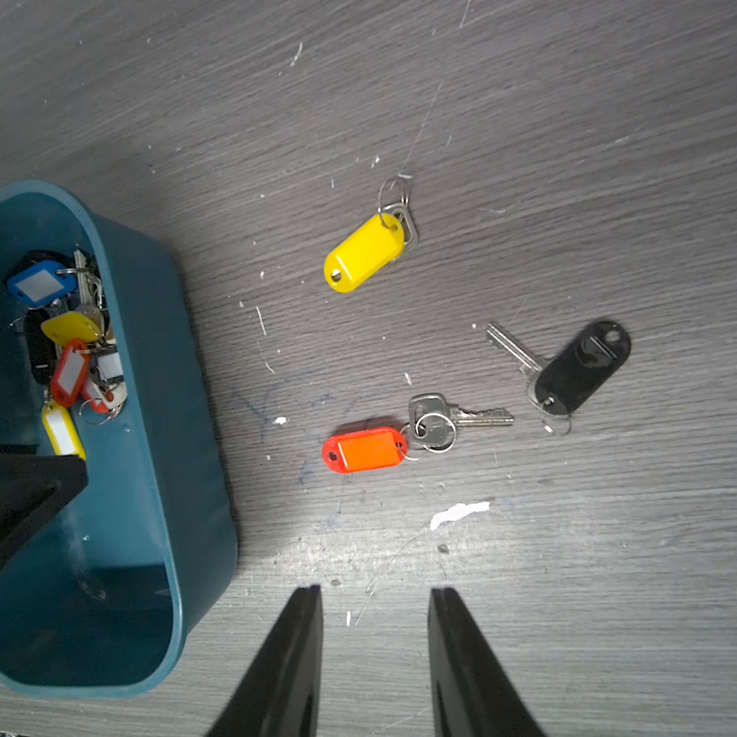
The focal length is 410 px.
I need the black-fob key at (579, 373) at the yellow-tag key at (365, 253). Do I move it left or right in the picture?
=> Left
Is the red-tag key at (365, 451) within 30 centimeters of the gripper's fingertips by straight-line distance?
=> Yes
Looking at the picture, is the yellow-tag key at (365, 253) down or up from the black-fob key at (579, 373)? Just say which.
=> Up
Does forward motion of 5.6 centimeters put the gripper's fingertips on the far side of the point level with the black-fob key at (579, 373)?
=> No
